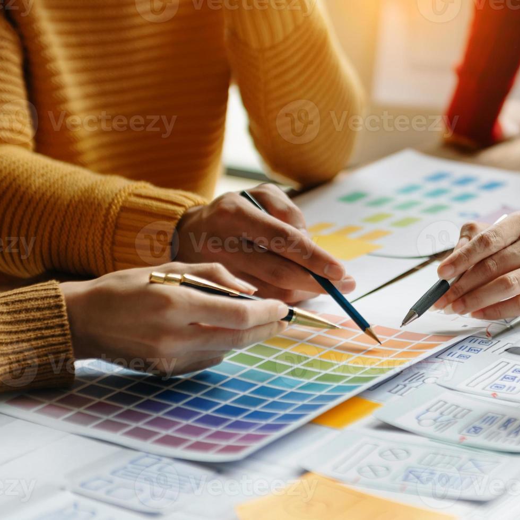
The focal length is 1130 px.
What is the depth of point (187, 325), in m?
0.77
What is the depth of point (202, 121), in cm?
121.8
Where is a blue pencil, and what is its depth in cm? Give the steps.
Location: (329, 286)
Opposite edges: (243, 190), (380, 344)
Size in the image = √((380 - 243)² + (344 - 190)²) = 206 px
Actual size ≈ 16.0 cm
Distance = focal length · actual size / size in the image = 1130 · 16.0 / 206 = 87.8 cm
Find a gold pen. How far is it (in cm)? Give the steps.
Location: (233, 294)
Opposite edges: (153, 273), (338, 327)
Size in the image = √((338 - 153)² + (327 - 273)²) = 193 px
Actual size ≈ 13.4 cm
Distance = focal length · actual size / size in the image = 1130 · 13.4 / 193 = 78.5 cm
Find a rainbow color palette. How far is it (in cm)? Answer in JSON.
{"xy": [223, 392], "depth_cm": 77.7}
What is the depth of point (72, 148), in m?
1.11
